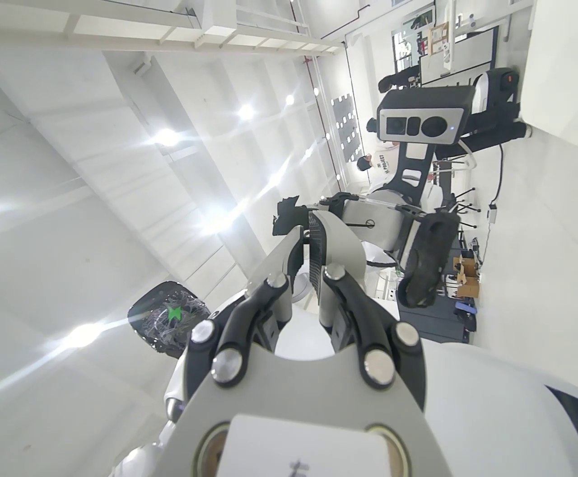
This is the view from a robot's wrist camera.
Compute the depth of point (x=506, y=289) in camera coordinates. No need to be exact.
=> 2.3 m.
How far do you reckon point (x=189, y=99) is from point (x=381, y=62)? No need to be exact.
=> 5.2 m.
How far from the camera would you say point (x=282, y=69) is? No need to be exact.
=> 5.6 m.
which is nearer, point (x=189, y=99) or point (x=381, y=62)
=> Point (x=189, y=99).
